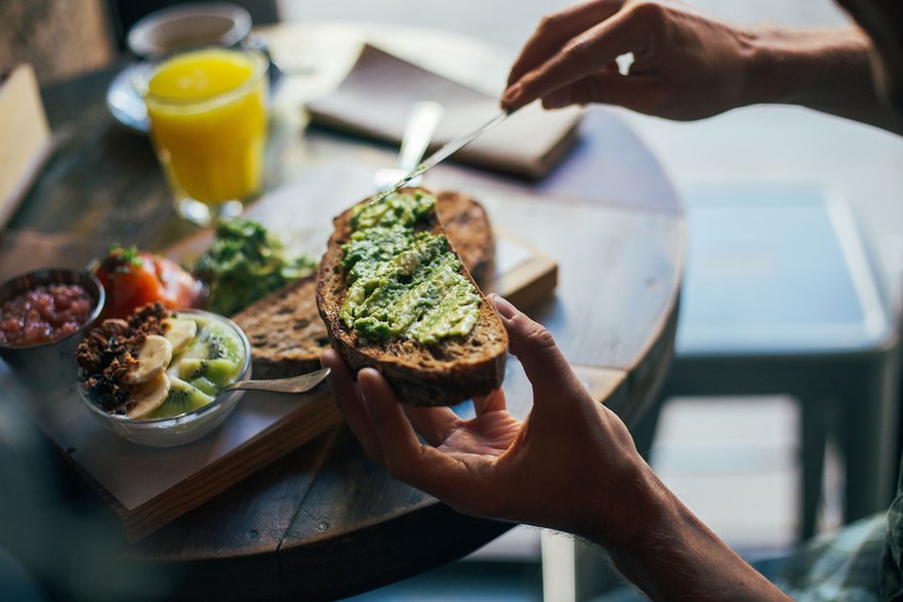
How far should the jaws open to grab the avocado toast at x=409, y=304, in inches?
2.9in.
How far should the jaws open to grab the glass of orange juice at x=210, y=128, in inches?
3.0in.
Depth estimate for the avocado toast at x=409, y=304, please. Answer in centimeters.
64.0cm.
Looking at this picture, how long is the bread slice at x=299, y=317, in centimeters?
15.1cm.
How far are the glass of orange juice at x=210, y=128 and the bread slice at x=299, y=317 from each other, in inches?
7.0in.
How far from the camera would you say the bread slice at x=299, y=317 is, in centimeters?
72.8cm.
